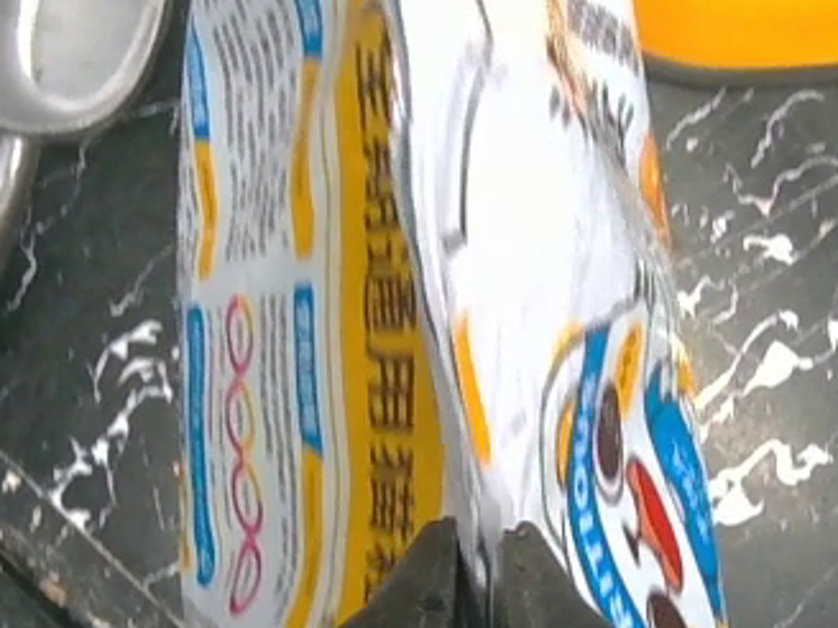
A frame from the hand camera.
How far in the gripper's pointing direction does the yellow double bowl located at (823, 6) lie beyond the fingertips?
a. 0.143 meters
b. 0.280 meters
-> b
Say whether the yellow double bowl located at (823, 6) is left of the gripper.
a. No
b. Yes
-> a
